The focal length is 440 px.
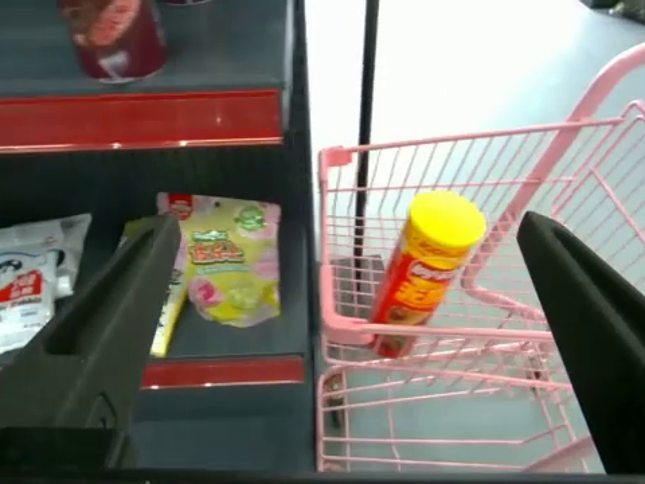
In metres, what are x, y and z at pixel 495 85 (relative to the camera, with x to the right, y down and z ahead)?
(0.866, -0.787, 2.231)

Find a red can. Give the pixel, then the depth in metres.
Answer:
[427, 273], 0.427 metres

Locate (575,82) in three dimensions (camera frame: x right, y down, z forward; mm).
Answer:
(1278, -805, 2249)

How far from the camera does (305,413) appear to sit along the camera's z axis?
97.4cm

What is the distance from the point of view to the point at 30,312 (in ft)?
2.161

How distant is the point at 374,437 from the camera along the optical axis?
102.3cm

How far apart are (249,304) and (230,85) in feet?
1.241

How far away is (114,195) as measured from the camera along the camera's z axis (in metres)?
0.779

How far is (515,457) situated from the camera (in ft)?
3.385

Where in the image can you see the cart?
(499, 137)

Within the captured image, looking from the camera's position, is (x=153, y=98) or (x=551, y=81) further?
(x=551, y=81)

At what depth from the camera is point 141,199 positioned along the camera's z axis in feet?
2.589

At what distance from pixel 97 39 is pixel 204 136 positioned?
0.328 feet

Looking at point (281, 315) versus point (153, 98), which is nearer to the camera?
point (153, 98)

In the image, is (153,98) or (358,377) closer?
(153,98)

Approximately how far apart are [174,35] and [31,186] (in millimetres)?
526

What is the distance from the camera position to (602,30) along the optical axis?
2.584 meters

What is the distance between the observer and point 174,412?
3.196ft

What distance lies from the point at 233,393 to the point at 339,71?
1707 mm
